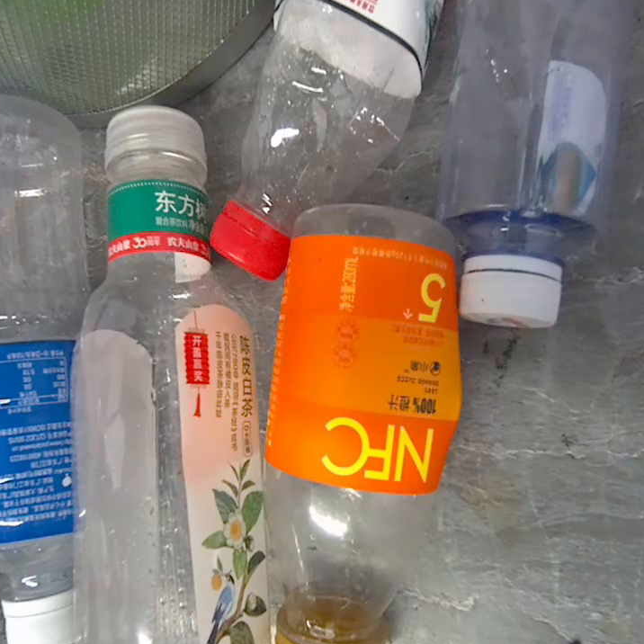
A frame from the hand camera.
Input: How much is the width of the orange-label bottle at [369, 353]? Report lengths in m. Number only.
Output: 0.062
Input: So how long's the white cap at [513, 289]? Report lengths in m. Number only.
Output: 0.031
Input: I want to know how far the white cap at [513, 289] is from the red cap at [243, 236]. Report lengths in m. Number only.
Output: 0.099
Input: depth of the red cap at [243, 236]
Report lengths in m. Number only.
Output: 0.230
